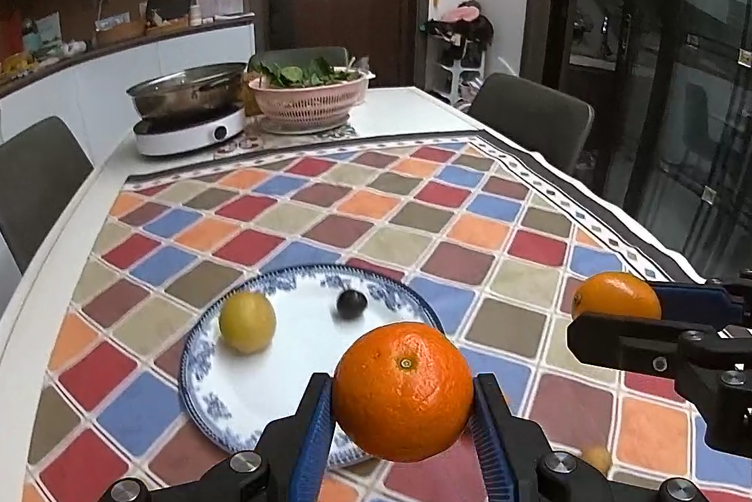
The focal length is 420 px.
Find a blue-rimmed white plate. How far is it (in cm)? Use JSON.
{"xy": [218, 395], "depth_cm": 28.2}
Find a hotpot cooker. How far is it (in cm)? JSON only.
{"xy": [191, 117], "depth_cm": 68.3}
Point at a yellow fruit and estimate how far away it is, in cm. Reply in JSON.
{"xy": [248, 322], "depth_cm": 30.5}
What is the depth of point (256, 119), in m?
0.893
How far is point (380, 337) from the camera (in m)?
0.108
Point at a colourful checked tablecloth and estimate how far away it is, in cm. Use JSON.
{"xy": [340, 219], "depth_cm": 51.0}
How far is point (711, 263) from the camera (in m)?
1.162
